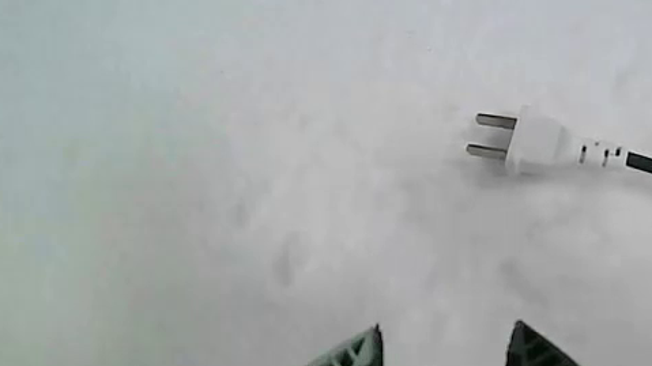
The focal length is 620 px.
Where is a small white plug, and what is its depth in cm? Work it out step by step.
Pixel: (542, 146)
Endpoints: (547, 117), (547, 172)
Apparent size = 172 - 117 = 55 px
Real size ≈ 1.6 cm
Depth = focal length × real size / apparent size = 620 × 1.6 / 55 = 18.0 cm
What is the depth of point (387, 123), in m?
0.198
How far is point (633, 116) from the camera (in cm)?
19.2
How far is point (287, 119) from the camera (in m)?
0.202
